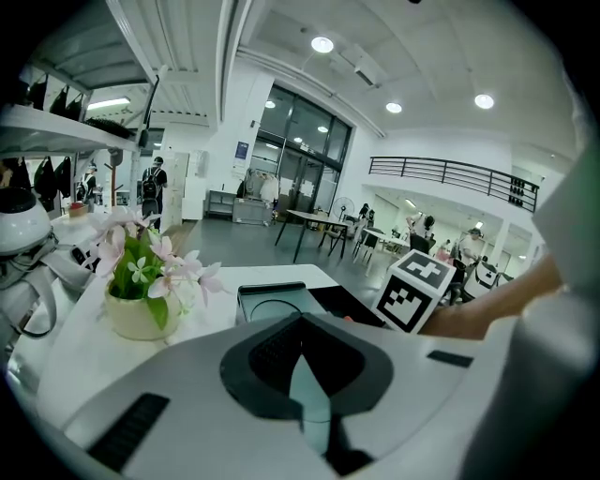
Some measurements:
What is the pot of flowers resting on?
A white table.

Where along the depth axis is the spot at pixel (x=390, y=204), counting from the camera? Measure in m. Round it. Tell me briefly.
About 6.0 m.

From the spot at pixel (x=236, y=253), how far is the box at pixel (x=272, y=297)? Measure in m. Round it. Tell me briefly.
I'd say 2.0 m.

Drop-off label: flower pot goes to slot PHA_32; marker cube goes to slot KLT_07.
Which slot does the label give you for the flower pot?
The label gives slot PHA_32 for the flower pot.

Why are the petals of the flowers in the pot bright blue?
They aren't blue; the petals are pale pink and white.

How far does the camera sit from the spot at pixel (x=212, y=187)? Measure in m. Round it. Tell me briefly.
It's roughly 3.3 m from the lens.

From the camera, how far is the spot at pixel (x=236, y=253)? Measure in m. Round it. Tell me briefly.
Roughly 2.1 m from the viewpoint.

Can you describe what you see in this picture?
A wide-angle view of a large, bright room with a potted flower plant on a white table in front, a hand near a cube with black-and-white markers, and tables and people in the background.

